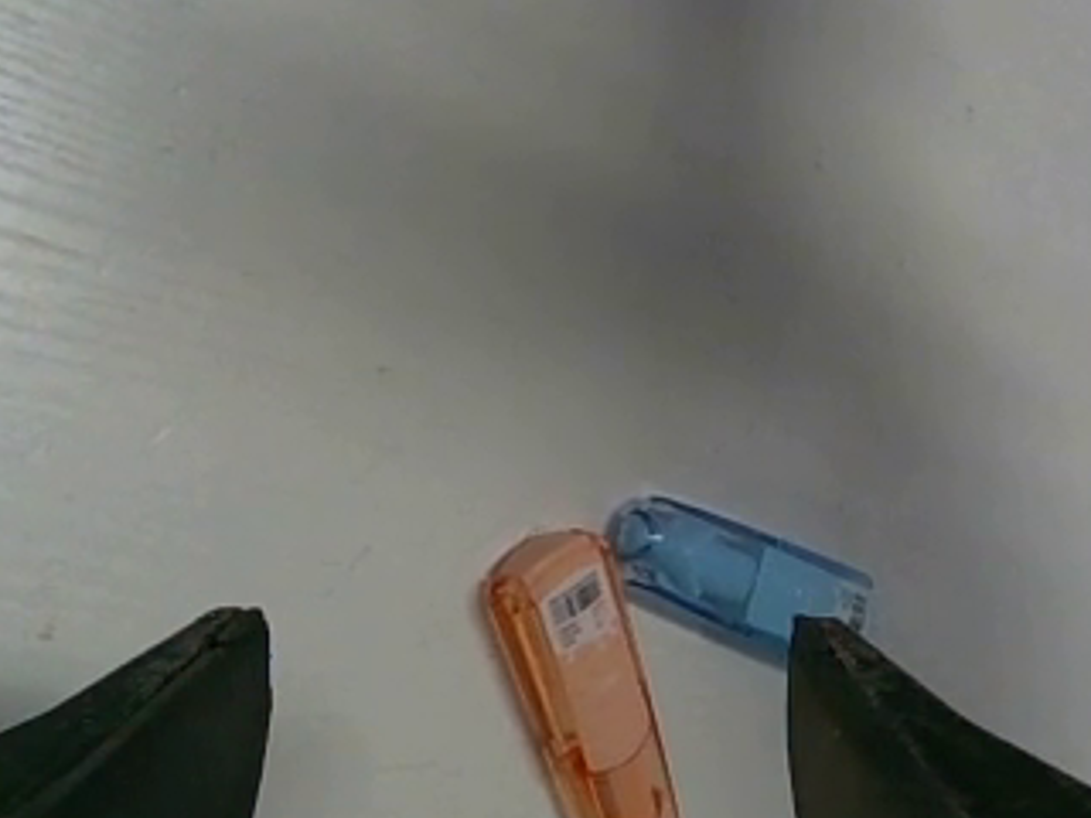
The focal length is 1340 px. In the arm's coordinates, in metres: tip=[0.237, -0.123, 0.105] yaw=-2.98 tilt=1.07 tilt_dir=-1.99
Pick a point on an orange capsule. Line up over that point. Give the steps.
Orange capsule: pixel (554, 598)
Spot straight below the gripper: (133, 571)
Error right in the image ≈ 0.079 m
Error up in the image ≈ -0.011 m
Image right, in the arm's axes = (cos(yaw), sin(yaw)) = (cos(-2.98), sin(-2.98)) = (-0.987, -0.161)
Image up, in the arm's axes = (-sin(yaw), cos(yaw)) = (0.161, -0.987)
Move = error right × image right + error up × image up = 0.079 × (-0.987, -0.161) + (-0.011) × (0.161, -0.987) = (-0.080, -0.002) m
Goal = tip + move = (0.237, -0.123) + (-0.080, -0.002) = (0.157, -0.125) m
Length of the move = √((-0.080)² + (-0.002)²) = 0.080 m
Lined up already (within 0.02 m)? 0.080 ≥ 0.02, so no
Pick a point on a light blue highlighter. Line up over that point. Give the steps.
Light blue highlighter: pixel (721, 574)
Spot straight below the gripper: (133, 571)
Error right in the image ≈ 0.130 m
Error up in the image ≈ -0.010 m
Image right, in the arm's axes = (cos(yaw), sin(yaw)) = (cos(-2.98), sin(-2.98)) = (-0.987, -0.161)
Image up, in the arm's axes = (-sin(yaw), cos(yaw)) = (0.161, -0.987)
Move = error right × image right + error up × image up = 0.130 × (-0.987, -0.161) + (-0.010) × (0.161, -0.987) = (-0.130, -0.011) m
Goal = tip + move = (0.237, -0.123) + (-0.130, -0.011) = (0.107, -0.134) m
Length of the move = √((-0.130)² + (-0.011)²) = 0.130 m
Lined up already (within 0.02 m)? 0.130 ≥ 0.02, so no
